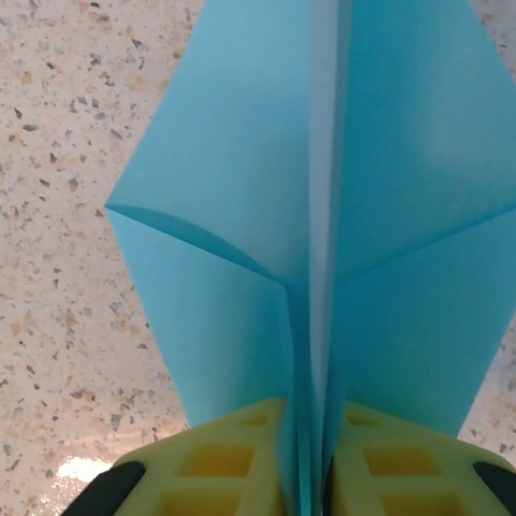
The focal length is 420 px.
how much distance between gripper fingers and the light-blue paper plane @ (x=417, y=215)
Use cm. Leave out the unit. Answer: 5.3
